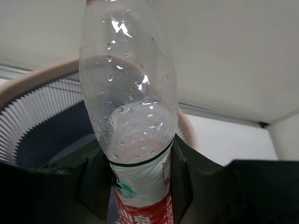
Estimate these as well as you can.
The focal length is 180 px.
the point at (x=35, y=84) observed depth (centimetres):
24.9
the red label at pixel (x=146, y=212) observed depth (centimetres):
11.8
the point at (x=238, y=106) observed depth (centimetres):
72.3
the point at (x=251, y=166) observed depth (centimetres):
3.4
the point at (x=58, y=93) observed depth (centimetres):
29.5
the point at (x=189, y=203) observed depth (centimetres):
7.0
